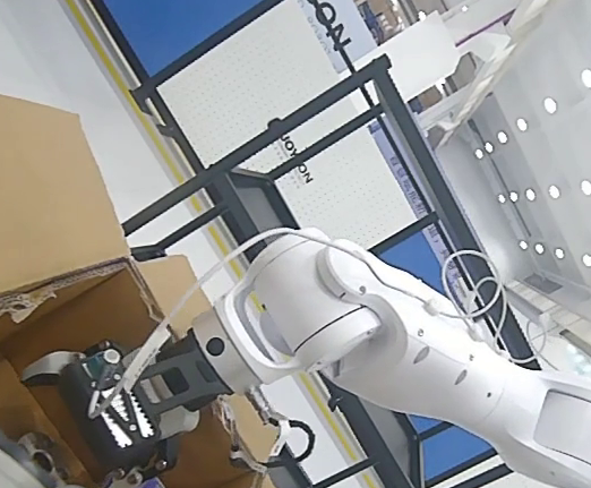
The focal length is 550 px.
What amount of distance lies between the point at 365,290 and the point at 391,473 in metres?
0.72

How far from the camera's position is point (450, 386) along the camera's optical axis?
42.5 cm

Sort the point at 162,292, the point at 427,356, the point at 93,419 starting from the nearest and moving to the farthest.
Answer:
the point at 93,419 < the point at 427,356 < the point at 162,292

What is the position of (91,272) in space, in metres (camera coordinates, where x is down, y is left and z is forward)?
(0.022, 0.152, 0.431)

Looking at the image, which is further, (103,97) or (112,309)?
(103,97)

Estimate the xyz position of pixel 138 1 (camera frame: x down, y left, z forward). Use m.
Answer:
(-1.248, 0.807, 3.232)

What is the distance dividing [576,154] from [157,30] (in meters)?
5.08

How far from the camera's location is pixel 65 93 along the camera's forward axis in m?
2.51

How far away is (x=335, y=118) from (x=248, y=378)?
2.84 meters

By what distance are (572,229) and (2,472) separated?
7.27 m

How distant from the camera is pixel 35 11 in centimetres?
272.3

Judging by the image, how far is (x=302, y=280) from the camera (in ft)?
1.38

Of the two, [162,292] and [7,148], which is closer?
[7,148]

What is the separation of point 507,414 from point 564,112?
6.76m

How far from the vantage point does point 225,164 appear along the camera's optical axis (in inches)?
40.09

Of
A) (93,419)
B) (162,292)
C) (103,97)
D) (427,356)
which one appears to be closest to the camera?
(93,419)

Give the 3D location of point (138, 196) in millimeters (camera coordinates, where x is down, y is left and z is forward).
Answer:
(-197, 681, 2571)

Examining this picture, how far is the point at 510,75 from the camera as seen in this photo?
21.605 ft

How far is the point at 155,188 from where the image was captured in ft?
9.10

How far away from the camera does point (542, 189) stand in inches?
255.75

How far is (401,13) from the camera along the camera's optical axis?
6.71 meters

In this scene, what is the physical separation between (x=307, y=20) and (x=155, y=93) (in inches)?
34.88

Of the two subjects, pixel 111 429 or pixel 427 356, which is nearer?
pixel 111 429
